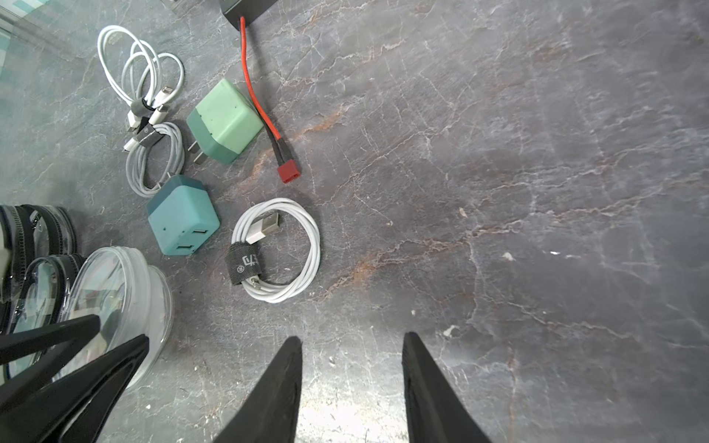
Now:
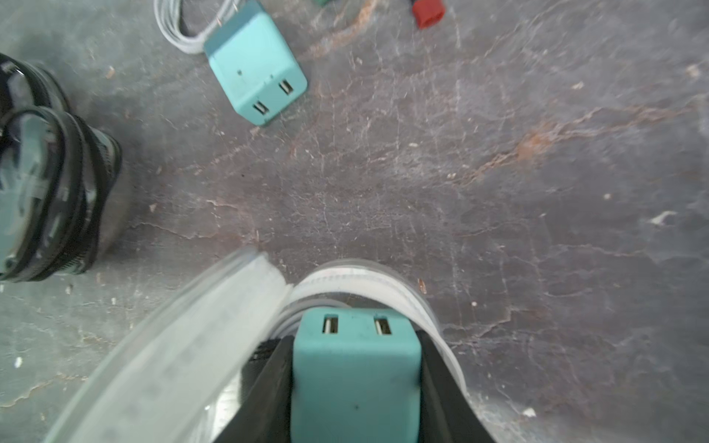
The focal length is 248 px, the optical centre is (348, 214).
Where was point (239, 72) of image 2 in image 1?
[164, 229]
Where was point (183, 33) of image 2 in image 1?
[145, 185]
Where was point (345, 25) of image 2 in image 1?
[244, 176]
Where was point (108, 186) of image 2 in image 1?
hidden
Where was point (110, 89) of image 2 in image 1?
[102, 224]
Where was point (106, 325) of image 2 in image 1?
hidden
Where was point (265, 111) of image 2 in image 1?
[190, 246]
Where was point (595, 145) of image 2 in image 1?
[403, 270]
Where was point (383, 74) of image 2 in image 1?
[268, 214]
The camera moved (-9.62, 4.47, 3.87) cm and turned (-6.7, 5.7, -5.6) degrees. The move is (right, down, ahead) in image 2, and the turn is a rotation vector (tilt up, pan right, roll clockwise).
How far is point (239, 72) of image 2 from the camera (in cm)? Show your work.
In image 1: (164, 229)
Lens distortion: small, but non-square pixels can throw off triangulation
Depth by eye: about 13.0 cm
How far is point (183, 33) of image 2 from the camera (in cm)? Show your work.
In image 1: (145, 185)
Lens distortion: small, but non-square pixels can throw off triangulation
Depth by eye: about 17.7 cm
